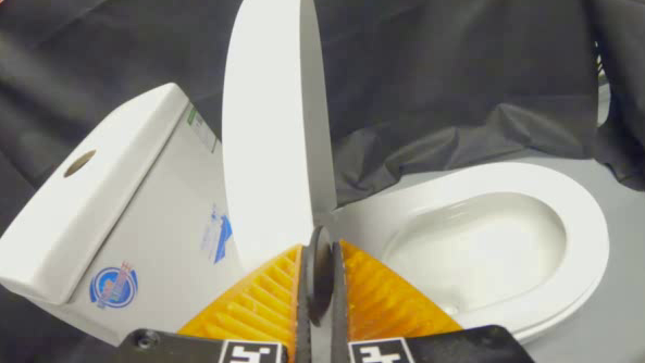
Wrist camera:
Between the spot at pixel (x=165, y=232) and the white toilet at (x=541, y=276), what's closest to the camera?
spot at pixel (x=165, y=232)
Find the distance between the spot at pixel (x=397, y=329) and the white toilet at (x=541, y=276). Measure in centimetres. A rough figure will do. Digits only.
46
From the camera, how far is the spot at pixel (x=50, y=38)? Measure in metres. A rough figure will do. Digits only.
0.64
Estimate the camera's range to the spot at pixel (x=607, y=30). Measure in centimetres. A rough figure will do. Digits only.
62
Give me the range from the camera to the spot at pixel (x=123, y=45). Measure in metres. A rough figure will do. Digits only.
0.72
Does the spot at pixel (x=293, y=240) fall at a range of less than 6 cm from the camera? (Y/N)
N
